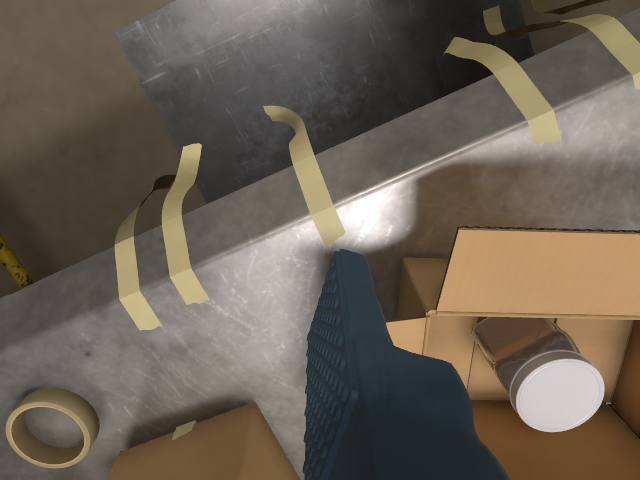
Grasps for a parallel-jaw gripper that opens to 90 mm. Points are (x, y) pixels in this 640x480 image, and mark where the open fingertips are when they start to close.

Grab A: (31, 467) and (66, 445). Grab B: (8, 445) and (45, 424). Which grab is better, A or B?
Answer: B

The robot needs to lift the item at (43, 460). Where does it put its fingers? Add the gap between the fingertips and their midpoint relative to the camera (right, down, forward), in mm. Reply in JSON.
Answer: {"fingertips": [[11, 398], [36, 412]], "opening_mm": 30, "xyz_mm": [-323, 181, 508]}

